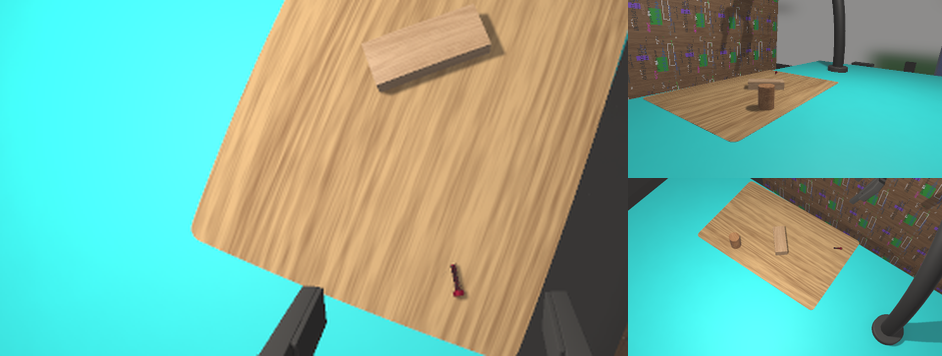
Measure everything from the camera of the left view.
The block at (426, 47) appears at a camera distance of 47 cm.
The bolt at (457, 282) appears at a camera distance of 45 cm.
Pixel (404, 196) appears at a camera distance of 48 cm.
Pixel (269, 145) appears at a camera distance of 51 cm.
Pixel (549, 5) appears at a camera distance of 47 cm.
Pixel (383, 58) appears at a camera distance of 47 cm.
